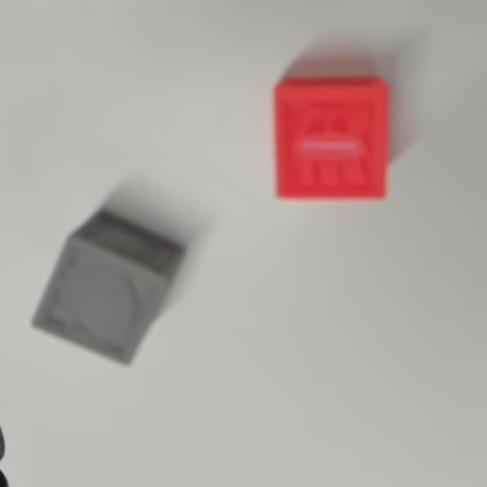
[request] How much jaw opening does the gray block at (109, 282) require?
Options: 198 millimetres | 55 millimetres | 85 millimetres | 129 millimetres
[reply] 55 millimetres
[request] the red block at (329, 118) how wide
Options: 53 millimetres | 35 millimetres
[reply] 53 millimetres
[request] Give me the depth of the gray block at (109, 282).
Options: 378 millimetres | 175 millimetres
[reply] 378 millimetres
